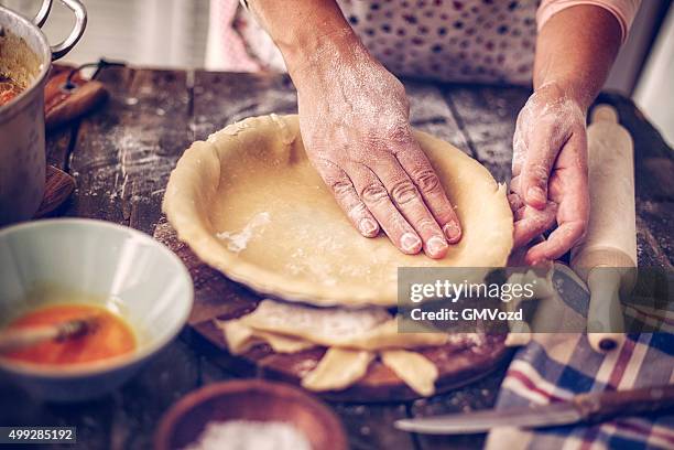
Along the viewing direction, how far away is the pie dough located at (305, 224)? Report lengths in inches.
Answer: Depth: 35.4 in.
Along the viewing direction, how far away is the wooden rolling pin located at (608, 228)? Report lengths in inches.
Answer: Depth: 35.4 in.
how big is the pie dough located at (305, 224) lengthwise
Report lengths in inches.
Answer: Approximately 11.6 in.
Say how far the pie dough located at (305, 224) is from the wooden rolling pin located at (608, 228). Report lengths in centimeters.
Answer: It's about 26.2 cm.
